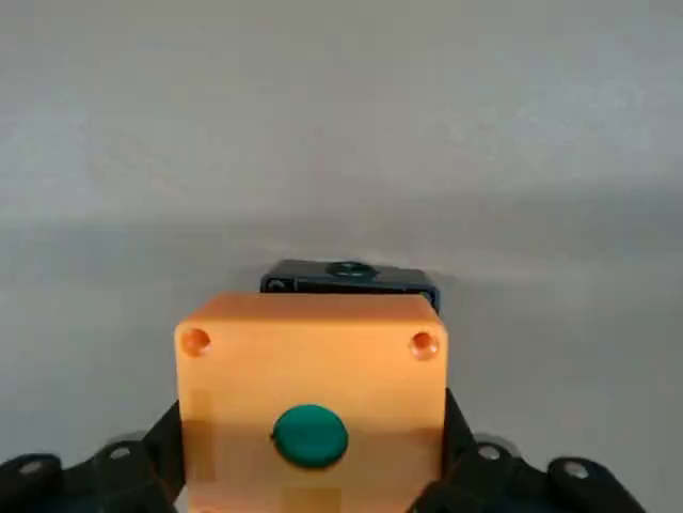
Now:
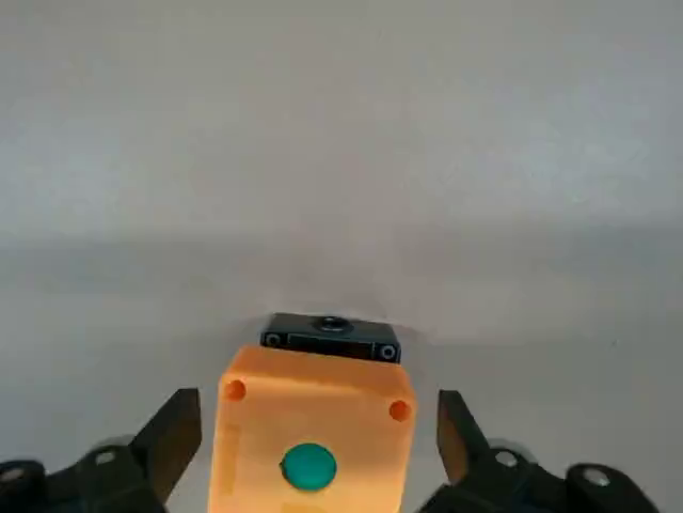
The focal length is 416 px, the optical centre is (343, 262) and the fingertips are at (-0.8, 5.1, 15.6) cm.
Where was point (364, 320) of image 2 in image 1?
[391, 266]
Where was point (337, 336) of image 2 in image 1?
[358, 281]
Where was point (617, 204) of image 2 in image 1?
out of view
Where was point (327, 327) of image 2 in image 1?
[344, 272]
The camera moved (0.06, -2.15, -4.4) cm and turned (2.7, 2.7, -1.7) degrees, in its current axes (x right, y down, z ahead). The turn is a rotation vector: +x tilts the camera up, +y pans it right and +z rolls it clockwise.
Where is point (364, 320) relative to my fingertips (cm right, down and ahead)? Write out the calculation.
Same point in image 1: (391, 266)
Lens distortion: small
Without the rotation = (391, 266) rotated by (-2.7, -2.7, 1.7) degrees = (371, 287)
Shift in y = 287 − 320 = -33 px
Pixels from centre = 287 − 262 = 25 px
Depth = (focal length × move down − pixels from centre × move ahead) / shift = (416 × (-2.15) − 25 × (-4.4)) / (-33) = (-894.4 − (-110)) / (-33) = -784.4 / (-33) = 23.8 cm
Right of the camera = (x − centre x) × depth / focal length = (364 − 343) × 23.8 / 416 = 1.2 cm
Down from the camera = (y − centre y) × depth / focal length = (320 − 262) × 23.8 / 416 = 3.3 cm
From the fingertips = (right, down, depth) − fingertips = (1.2, 3.3, 23.8) − (-0.8, 5.1, 15.6) = (2.0, -1.8, 8.2) cm
Would the fingertips close on that exact spot? no
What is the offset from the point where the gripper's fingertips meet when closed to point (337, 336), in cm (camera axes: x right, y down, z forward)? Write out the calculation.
Same point in image 1: (358, 281)
Lens distortion: small
Without the rotation = (358, 281) rotated by (-2.7, -2.7, 1.7) degrees = (338, 301)
Shift in y = 301 − 336 = -35 px
Pixels from centre = 301 − 262 = 39 px
Depth = (focal length × move down − pixels from centre × move ahead) / shift = (416 × (-2.15) − 39 × (-4.4)) / (-35) = (-894.4 − (-171.6)) / (-35) = -722.8 / (-35) = 20.7 cm
Right of the camera = (x − centre x) × depth / focal length = (337 − 343) × 20.7 / 416 = -0.3 cm
Down from the camera = (y − centre y) × depth / focal length = (336 − 262) × 20.7 / 416 = 3.7 cm
From the fingertips = (right, down, depth) − fingertips = (-0.3, 3.7, 20.7) − (-0.8, 5.1, 15.6) = (0.5, -1.4, 5.1) cm
Would the fingertips close on that exact spot? no
